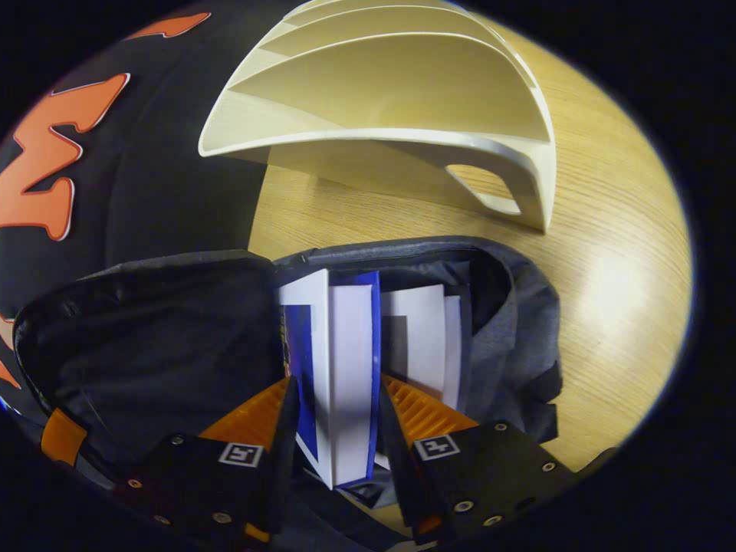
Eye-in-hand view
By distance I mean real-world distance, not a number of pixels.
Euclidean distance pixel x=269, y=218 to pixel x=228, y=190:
12 cm
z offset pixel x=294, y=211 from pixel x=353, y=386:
31 cm
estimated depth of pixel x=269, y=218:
48 cm
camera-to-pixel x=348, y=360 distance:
11 cm
